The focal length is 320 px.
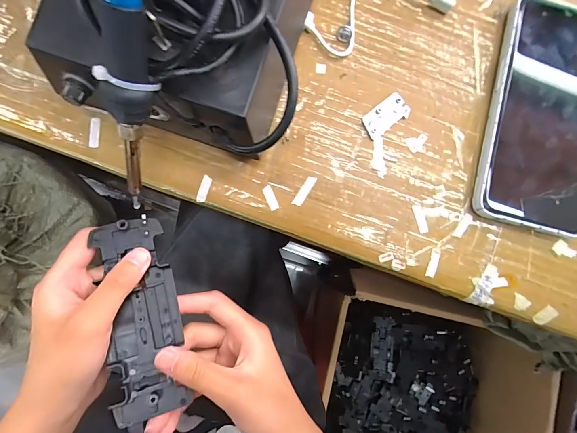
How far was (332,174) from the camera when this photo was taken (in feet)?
0.742

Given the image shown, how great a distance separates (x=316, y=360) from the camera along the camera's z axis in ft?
2.065

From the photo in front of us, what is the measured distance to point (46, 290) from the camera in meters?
0.198

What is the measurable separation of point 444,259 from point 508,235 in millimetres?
49

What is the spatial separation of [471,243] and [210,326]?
195 millimetres

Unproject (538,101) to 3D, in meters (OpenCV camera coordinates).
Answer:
(0.174, -0.080, 0.226)

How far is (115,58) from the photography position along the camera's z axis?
0.474 ft

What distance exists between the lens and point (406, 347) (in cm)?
69.8

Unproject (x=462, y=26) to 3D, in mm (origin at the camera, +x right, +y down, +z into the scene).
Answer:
(129, -142, 242)

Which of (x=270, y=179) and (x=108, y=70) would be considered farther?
(x=270, y=179)

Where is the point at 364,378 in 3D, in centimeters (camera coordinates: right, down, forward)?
(16.4, 35.1, 70.2)

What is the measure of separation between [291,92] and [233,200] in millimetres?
84

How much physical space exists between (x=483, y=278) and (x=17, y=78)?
0.345 meters

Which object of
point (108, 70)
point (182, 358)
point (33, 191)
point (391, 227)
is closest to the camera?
point (108, 70)

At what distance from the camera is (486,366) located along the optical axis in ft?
2.495

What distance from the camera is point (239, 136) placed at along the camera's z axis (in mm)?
192

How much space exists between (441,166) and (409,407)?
668 mm

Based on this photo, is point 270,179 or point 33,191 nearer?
point 270,179

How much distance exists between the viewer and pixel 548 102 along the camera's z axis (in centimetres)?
22.7

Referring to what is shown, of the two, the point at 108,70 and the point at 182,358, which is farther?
the point at 182,358

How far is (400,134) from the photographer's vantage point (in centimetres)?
23.0

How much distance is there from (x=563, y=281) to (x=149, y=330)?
288mm

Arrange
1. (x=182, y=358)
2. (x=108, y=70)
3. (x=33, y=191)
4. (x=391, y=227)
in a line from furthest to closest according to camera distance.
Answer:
(x=33, y=191)
(x=391, y=227)
(x=182, y=358)
(x=108, y=70)
